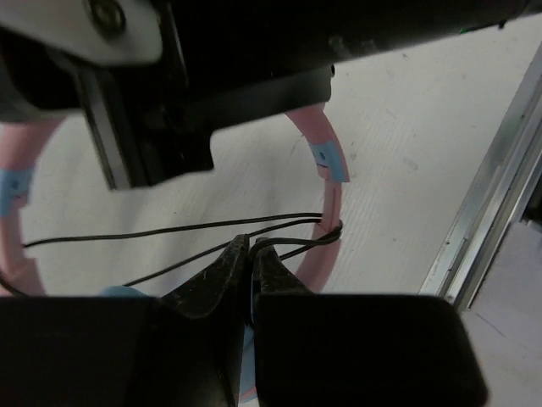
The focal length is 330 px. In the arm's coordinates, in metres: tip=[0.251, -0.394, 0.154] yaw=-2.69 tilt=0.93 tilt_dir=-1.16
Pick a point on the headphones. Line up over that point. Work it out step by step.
Headphones: at (23, 142)
Spot straight below the gripper: (251, 233)
Offset right in the image ≈ -0.096 m
Offset up in the image ≈ 0.043 m
Image right, in the arm's axes = (cos(yaw), sin(yaw)) = (cos(-2.69), sin(-2.69)) = (-0.900, -0.436)
Image up, in the arm's axes = (-sin(yaw), cos(yaw)) = (0.436, -0.900)
Move = offset right × image right + offset up × image up = -0.096 × (-0.900, -0.436) + 0.043 × (0.436, -0.900) = (0.105, 0.003) m
Goal = tip + move = (0.251, -0.394) + (0.105, 0.003) = (0.356, -0.391) m
Length of the move = √(0.105² + 0.003²) = 0.105 m
Lined up already (within 0.02 m)? 0.105 ≥ 0.02, so no
